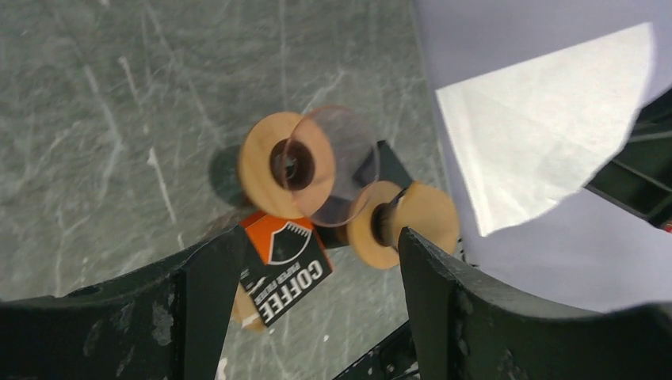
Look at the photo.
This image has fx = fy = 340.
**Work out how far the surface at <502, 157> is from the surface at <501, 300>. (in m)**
Approximately 0.172 m.

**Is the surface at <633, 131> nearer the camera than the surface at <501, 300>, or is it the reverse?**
That would be the surface at <501, 300>.

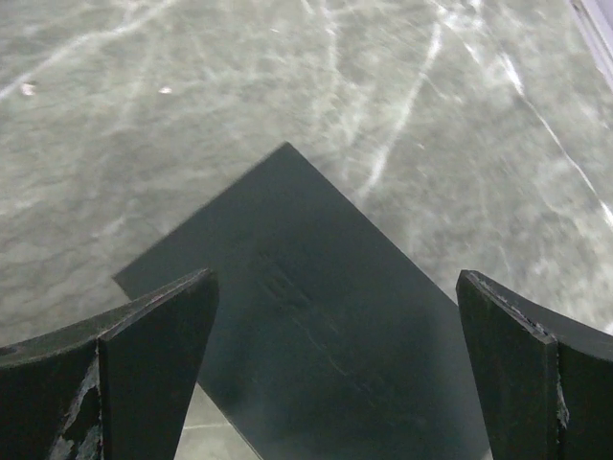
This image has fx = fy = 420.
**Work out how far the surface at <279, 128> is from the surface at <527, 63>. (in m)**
Approximately 0.161 m.

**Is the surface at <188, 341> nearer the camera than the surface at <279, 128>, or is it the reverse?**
That would be the surface at <188, 341>.

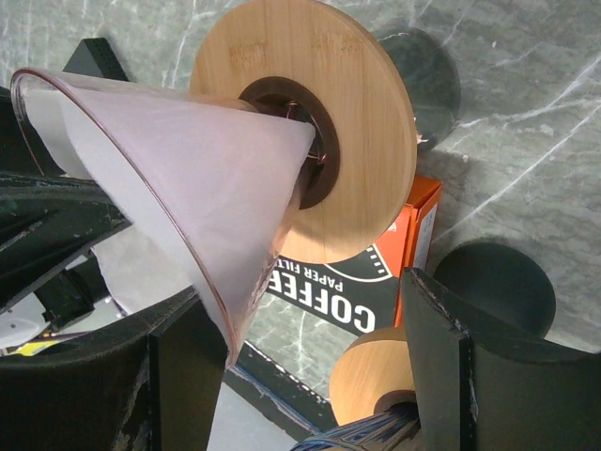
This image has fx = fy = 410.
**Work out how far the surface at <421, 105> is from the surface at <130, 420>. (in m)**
Approximately 0.262 m.

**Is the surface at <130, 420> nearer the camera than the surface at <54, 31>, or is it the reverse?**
That would be the surface at <130, 420>.

